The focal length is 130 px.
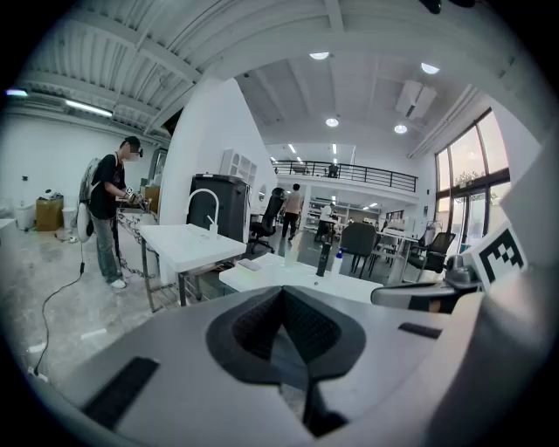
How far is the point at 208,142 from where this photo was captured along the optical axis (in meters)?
1.98

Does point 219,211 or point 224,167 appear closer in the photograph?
point 219,211

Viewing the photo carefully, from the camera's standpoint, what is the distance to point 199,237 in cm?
83.5

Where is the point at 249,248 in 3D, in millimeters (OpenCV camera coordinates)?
(-498, 446, 2073)

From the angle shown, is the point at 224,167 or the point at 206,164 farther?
the point at 224,167

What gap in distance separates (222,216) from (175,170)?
2.321 feet

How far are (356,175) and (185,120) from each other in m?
5.82

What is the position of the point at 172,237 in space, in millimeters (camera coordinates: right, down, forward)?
(-682, 103, 696)

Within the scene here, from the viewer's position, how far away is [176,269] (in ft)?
1.43

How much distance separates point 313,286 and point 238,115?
3.47 meters

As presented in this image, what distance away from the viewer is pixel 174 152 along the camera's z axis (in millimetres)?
1047

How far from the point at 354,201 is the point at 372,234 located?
4.65 m

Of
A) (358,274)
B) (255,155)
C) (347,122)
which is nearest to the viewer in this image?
(358,274)

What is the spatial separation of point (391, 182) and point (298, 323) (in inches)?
249.90

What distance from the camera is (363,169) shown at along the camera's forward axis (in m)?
4.79

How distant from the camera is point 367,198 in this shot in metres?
4.99

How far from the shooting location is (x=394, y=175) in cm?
421.6

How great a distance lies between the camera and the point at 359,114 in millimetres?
3774

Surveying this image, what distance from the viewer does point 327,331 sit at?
0.06 metres

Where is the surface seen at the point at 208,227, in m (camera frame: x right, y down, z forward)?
(-0.730, 0.067, 1.241)

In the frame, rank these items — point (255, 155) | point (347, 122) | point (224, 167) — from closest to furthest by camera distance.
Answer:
point (224, 167) → point (255, 155) → point (347, 122)

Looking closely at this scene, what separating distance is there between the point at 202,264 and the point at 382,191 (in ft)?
19.93

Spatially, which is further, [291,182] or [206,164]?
[291,182]
